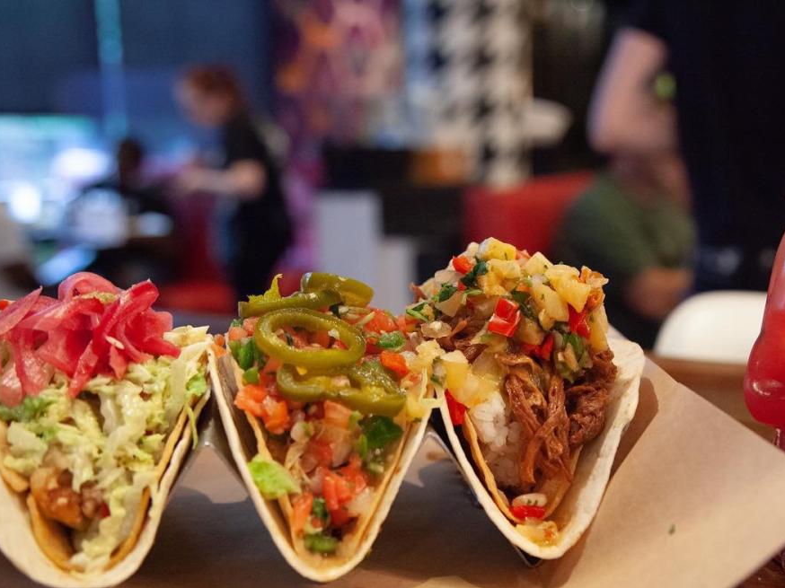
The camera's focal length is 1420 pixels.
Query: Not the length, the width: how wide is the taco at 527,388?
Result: 6.2 cm wide.
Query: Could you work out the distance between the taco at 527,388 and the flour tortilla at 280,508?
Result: Somewhere around 8.4 cm.
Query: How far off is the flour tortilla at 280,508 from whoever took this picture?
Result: The flour tortilla at 280,508 sits about 37.9 cm away.
